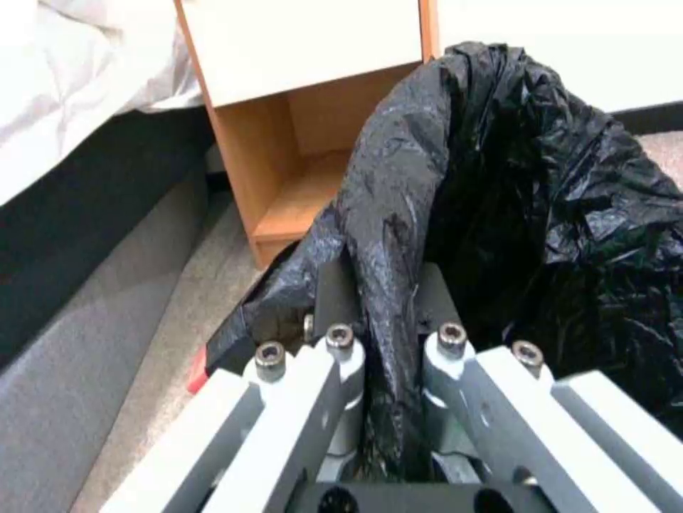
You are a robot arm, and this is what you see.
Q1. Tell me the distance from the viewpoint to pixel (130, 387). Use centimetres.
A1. 59.3

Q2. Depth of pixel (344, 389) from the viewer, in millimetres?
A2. 90

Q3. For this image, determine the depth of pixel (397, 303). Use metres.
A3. 0.098

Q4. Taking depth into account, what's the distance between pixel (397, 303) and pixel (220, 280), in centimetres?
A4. 73.4

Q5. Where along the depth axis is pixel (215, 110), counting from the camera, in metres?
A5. 0.627

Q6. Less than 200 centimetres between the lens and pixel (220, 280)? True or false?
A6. True

